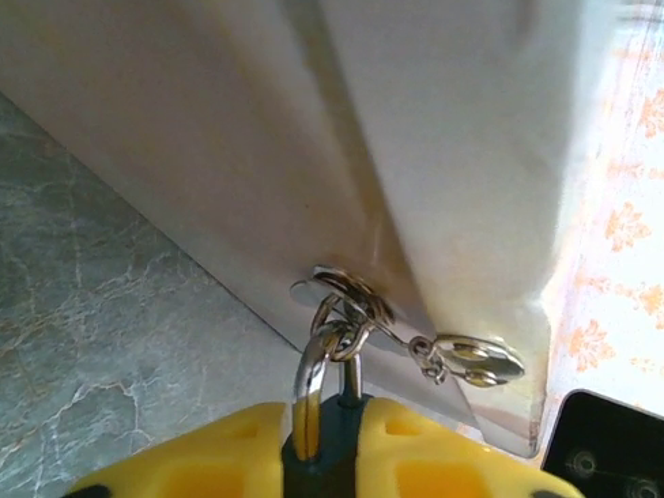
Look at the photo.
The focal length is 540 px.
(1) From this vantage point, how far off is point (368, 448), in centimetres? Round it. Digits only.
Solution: 7
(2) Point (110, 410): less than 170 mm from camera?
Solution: Yes.
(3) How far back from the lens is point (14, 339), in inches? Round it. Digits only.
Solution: 4
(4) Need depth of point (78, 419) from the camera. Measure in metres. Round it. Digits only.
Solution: 0.12
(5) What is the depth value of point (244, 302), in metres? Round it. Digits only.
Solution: 0.15
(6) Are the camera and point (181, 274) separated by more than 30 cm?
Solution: No.
